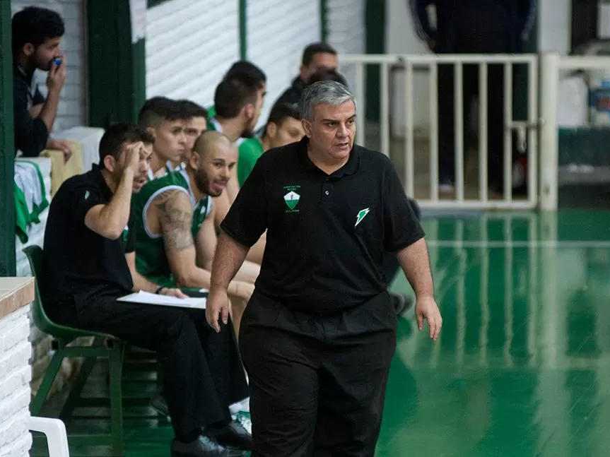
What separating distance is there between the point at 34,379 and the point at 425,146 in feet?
69.0

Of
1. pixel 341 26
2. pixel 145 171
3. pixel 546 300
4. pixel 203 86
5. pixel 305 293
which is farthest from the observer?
pixel 341 26

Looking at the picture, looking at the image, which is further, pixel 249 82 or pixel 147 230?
pixel 249 82

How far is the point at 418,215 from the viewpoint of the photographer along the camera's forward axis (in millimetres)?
18825

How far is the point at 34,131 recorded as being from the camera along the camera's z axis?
13.9 m

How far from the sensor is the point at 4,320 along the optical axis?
856 cm

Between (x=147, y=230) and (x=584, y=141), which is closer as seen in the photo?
(x=147, y=230)

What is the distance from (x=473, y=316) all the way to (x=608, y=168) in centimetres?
943

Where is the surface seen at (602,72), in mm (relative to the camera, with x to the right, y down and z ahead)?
(3289, -1726, 29128)

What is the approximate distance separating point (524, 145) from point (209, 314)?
1789cm

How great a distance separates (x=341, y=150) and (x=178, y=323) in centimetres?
256

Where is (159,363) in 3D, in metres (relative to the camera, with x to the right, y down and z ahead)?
(-0.69, 0.64, 12.49)

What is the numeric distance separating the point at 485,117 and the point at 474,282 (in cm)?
721

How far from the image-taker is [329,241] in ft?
30.3

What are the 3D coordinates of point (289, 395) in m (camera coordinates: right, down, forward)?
(-0.05, 0.59, 9.26)

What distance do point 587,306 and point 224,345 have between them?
19.8 feet

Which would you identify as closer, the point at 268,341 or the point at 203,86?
the point at 268,341

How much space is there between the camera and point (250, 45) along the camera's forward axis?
2558cm

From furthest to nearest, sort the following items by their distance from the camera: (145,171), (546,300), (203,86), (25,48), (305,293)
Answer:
1. (203,86)
2. (546,300)
3. (25,48)
4. (145,171)
5. (305,293)

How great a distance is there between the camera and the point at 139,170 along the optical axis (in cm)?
1196

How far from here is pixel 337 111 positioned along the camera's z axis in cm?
927

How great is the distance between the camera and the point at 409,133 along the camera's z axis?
2646 cm

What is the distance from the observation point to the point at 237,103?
51.5 feet
